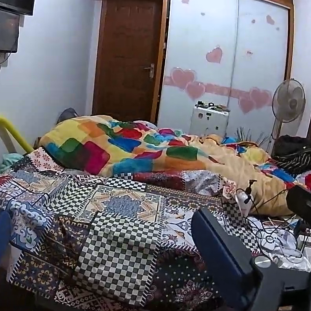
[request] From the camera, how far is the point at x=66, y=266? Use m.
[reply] 0.557
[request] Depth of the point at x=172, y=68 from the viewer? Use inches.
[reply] 99.0
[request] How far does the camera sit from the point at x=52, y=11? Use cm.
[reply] 181.8
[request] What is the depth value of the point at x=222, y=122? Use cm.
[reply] 227.0
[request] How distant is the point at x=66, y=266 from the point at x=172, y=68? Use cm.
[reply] 235.5
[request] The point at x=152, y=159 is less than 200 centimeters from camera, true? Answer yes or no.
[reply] Yes.
